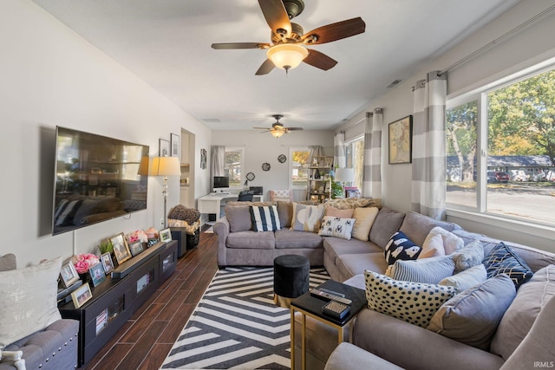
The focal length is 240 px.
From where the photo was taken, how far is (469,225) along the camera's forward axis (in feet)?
7.38

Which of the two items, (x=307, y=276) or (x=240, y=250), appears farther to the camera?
(x=240, y=250)

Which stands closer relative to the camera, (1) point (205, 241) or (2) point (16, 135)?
(2) point (16, 135)

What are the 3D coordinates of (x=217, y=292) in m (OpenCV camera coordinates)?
(-0.67, 1.19, 2.65)

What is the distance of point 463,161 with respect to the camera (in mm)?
2430

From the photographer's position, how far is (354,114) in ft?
16.6

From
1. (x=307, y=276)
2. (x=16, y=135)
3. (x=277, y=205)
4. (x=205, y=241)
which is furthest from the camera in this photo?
(x=205, y=241)

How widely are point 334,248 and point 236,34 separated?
2.46 m

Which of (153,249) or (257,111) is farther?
(257,111)

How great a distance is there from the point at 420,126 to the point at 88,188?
341 centimetres

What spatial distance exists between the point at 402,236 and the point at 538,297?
1.38 metres

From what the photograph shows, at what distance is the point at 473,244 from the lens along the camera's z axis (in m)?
1.56

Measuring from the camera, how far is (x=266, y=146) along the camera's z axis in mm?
6910

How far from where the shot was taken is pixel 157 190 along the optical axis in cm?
372

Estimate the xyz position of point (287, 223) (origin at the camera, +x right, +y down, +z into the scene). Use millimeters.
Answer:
(160, 613, 3844)

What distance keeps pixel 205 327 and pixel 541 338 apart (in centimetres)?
209

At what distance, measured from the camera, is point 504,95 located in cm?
199

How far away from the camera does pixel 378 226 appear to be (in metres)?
2.99

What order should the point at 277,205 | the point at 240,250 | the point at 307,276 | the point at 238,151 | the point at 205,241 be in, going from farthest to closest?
the point at 238,151 → the point at 205,241 → the point at 277,205 → the point at 240,250 → the point at 307,276

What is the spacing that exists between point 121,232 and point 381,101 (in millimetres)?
4086

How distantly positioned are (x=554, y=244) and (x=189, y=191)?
5495mm

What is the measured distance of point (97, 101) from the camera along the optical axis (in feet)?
7.98

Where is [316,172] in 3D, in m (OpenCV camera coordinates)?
(1.06, -0.35, 6.41)
